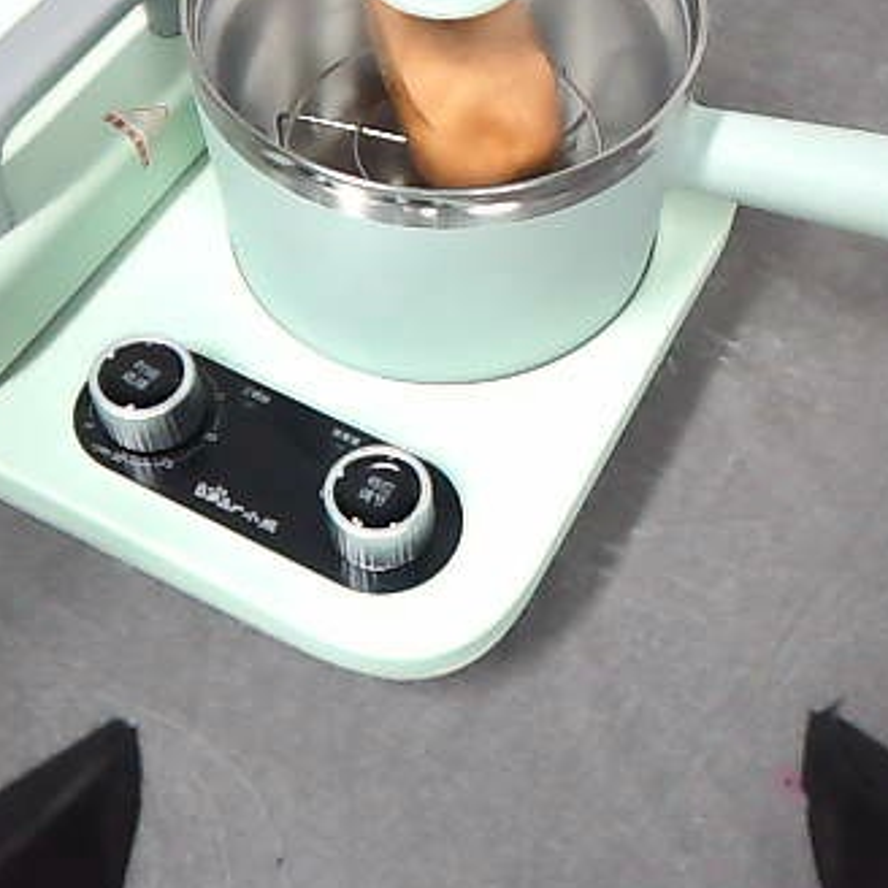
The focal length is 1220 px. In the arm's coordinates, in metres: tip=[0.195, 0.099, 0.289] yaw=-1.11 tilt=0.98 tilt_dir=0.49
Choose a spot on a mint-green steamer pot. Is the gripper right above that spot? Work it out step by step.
Mint-green steamer pot: pixel (431, 285)
Spot straight below the gripper: below the picture
Gap right in the picture ≈ -0.016 m
Gap up in the picture ≈ 0.203 m
Picture right, in the arm's axes = (cos(yaw), sin(yaw)) = (cos(-1.11), sin(-1.11)) = (0.445, -0.896)
Picture up, in the arm's axes = (-sin(yaw), cos(yaw)) = (0.896, 0.445)
Move = gap right × picture right + gap up × picture up = -0.016 × (0.445, -0.896) + 0.203 × (0.896, 0.445) = (0.175, 0.105) m
Goal = tip + move = (0.195, 0.099) + (0.175, 0.105) = (0.370, 0.204) m
Distance to move = √(0.175² + 0.105²) = 0.204 m
Lined up (within 0.02 m)? 0.204 ≥ 0.02, so no
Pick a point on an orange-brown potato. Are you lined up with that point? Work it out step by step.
Orange-brown potato: pixel (475, 77)
Spot straight below the gripper: below the picture
Gap right in the picture ≈ -0.003 m
Gap up in the picture ≈ 0.256 m
Picture right, in the arm's axes = (cos(yaw), sin(yaw)) = (cos(-1.11), sin(-1.11)) = (0.445, -0.896)
Picture up, in the arm's axes = (-sin(yaw), cos(yaw)) = (0.896, 0.445)
Move = gap right × picture right + gap up × picture up = -0.003 × (0.445, -0.896) + 0.256 × (0.896, 0.445) = (0.228, 0.117) m
Goal = tip + move = (0.195, 0.099) + (0.228, 0.117) = (0.423, 0.216) m
Distance to move = √(0.228² + 0.117²) = 0.256 m
Lined up (within 0.02 m)? 0.256 ≥ 0.02, so no
